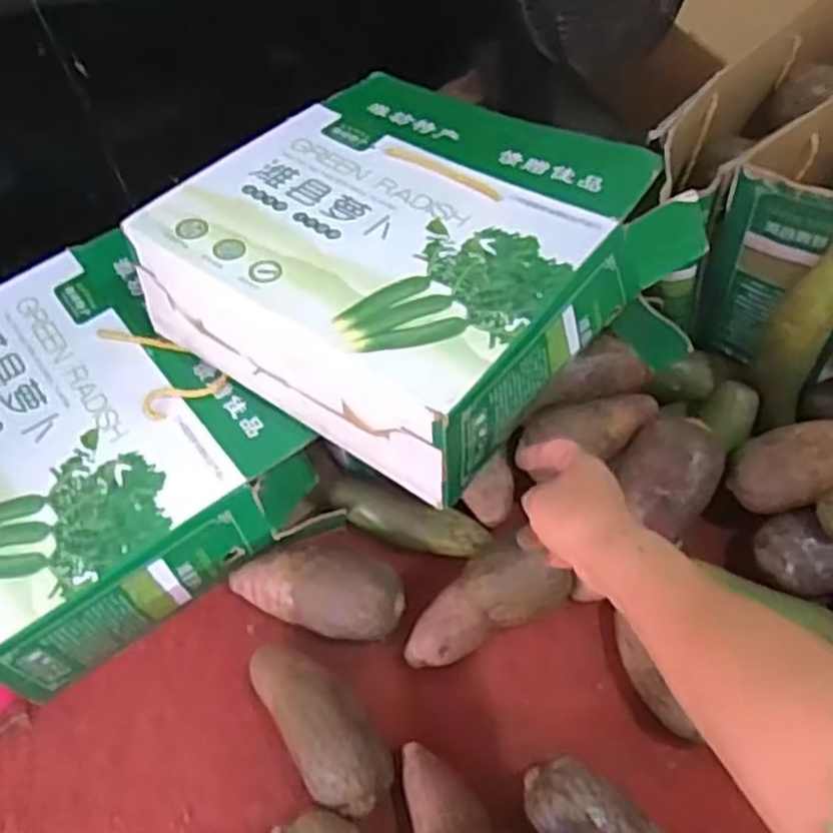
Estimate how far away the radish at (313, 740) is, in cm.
68.1
